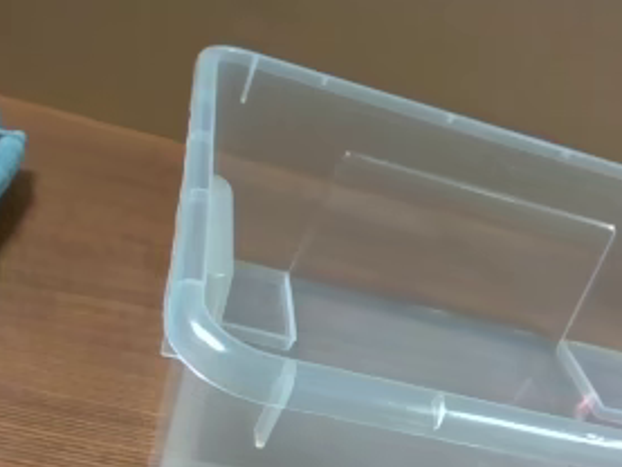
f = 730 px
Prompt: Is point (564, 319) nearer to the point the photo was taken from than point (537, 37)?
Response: yes

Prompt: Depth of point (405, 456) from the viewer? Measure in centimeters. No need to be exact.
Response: 21 centimeters

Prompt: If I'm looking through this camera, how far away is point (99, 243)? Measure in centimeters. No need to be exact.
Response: 44 centimeters

